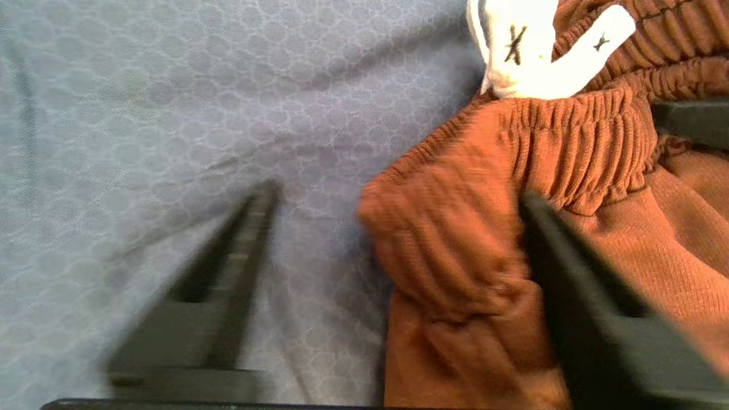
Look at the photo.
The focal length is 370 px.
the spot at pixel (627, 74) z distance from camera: 14 centimeters
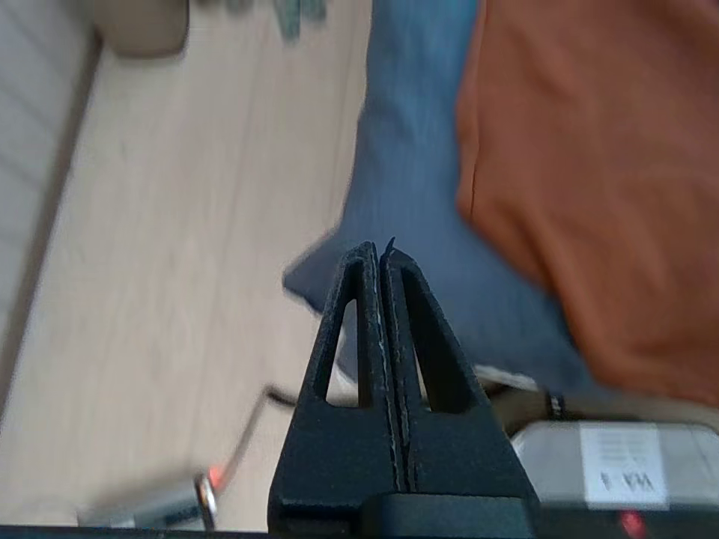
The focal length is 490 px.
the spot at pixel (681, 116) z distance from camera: 36 centimeters
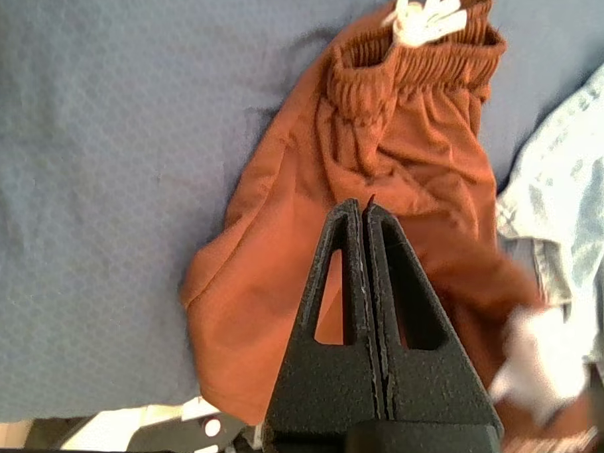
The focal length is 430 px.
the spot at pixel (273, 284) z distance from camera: 32 centimeters
